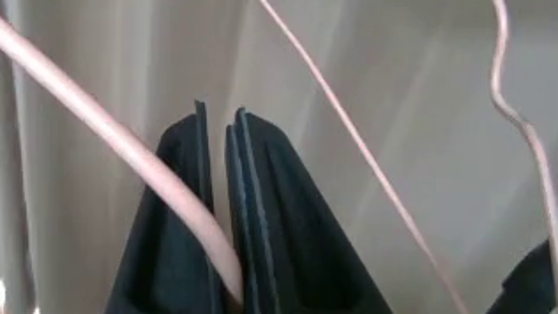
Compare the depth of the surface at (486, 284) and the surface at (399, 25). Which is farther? The surface at (486, 284).
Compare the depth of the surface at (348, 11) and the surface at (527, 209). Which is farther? The surface at (527, 209).
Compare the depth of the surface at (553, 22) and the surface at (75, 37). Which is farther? The surface at (75, 37).
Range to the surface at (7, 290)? The surface at (7, 290) sits about 100.0 centimetres away.
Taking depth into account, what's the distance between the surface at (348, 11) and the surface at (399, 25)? Estimated: 5.0 centimetres.
